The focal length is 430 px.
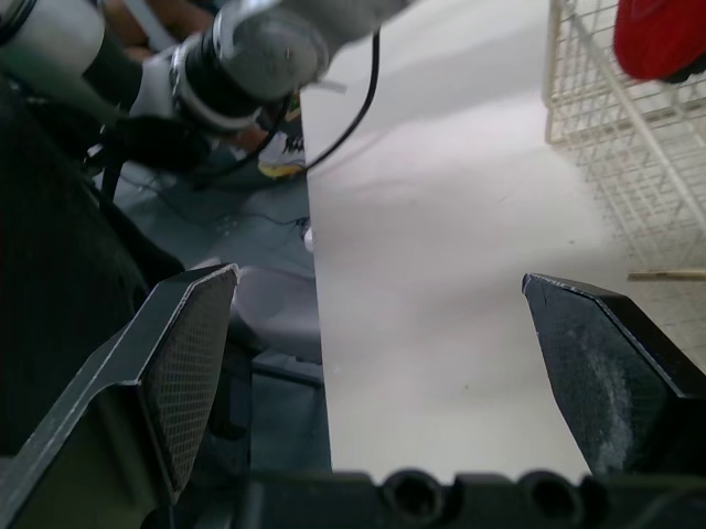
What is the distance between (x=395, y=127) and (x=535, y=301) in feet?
0.893

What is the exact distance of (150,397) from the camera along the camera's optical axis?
0.201 ft

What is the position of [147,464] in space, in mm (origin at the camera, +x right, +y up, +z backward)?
(-31, -31, -65)

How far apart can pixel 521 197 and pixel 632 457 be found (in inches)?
9.02

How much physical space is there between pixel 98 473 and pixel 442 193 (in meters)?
0.269

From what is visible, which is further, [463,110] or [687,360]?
[463,110]

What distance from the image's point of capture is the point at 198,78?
267 millimetres

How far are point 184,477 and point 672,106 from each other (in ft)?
1.071

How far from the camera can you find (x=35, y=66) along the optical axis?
9.46 inches

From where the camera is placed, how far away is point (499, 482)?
50mm

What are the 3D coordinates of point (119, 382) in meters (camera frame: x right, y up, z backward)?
(-0.032, -0.016, -0.059)

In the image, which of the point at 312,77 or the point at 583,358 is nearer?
the point at 583,358

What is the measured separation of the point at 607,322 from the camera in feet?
0.239

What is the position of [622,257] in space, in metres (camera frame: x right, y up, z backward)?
(0.145, 0.003, -0.232)

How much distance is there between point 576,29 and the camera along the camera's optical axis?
22.1 cm

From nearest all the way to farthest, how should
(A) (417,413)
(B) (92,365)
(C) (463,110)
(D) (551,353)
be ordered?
(B) (92,365)
(D) (551,353)
(A) (417,413)
(C) (463,110)

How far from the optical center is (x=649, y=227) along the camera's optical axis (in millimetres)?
234

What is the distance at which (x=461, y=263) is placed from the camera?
0.266 m

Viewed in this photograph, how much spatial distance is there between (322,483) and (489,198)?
262 millimetres

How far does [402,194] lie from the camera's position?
1.015 ft

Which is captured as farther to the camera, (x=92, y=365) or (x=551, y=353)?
(x=551, y=353)

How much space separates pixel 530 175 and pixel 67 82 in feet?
0.938

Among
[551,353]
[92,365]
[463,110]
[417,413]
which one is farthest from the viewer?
[463,110]
